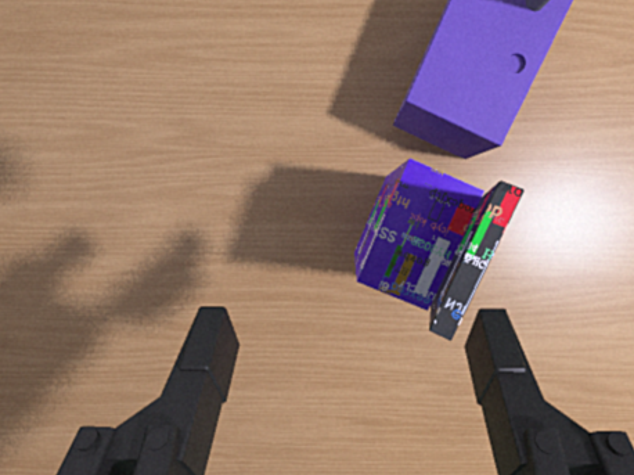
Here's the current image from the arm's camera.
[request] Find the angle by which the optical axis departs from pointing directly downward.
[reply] Roughly 7 degrees
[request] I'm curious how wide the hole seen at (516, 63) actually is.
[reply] Roughly 1 cm
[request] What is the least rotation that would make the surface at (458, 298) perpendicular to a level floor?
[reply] Roughly 77 degrees
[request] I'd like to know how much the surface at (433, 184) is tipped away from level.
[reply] Roughly 0 degrees
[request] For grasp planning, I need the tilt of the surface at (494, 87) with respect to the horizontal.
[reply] Roughly 0 degrees
